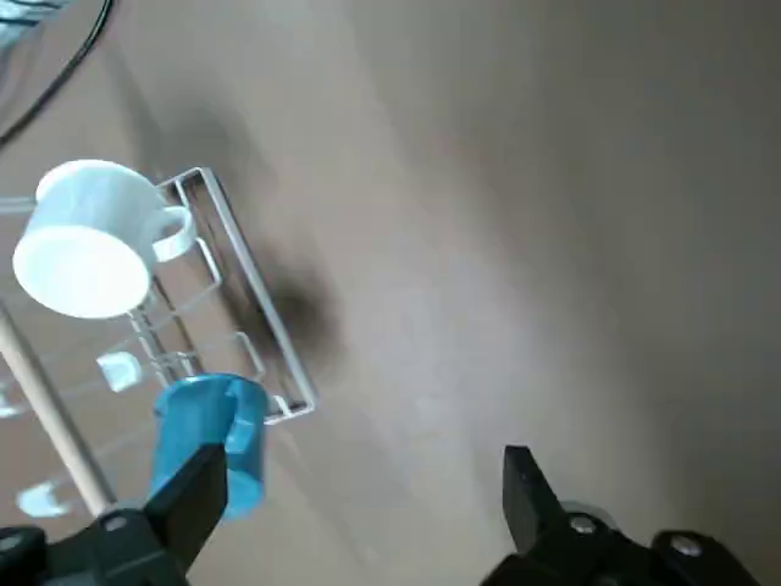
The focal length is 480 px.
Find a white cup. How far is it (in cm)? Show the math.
Location: (90, 247)
Opposite edges: (47, 307), (142, 177)
Size in pixels = sqrt((142 - 47)**2 + (307 - 177)**2) = 161 px
True size ~ 9.4 cm
Depth = focal length * true size / size in pixels = 480 * 9.4 / 161 = 28.0 cm
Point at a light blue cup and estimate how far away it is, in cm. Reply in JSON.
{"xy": [201, 409], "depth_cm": 28.9}
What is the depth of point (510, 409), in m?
0.403
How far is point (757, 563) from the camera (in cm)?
39.5
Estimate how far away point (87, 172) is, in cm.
27.5
